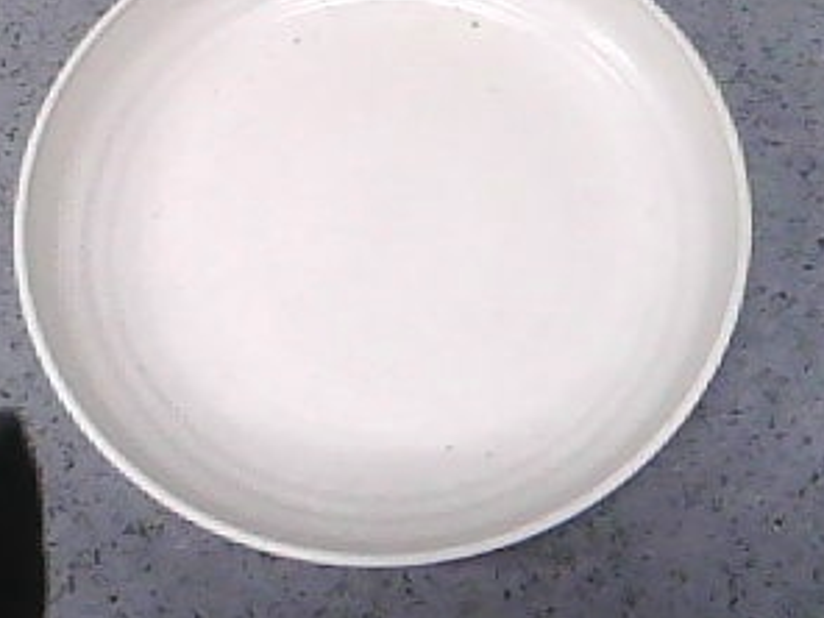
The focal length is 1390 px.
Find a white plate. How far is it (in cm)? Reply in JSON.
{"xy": [385, 226], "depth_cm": 38.4}
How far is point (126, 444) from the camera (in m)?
0.338
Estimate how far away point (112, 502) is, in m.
0.351
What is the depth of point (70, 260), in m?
0.366
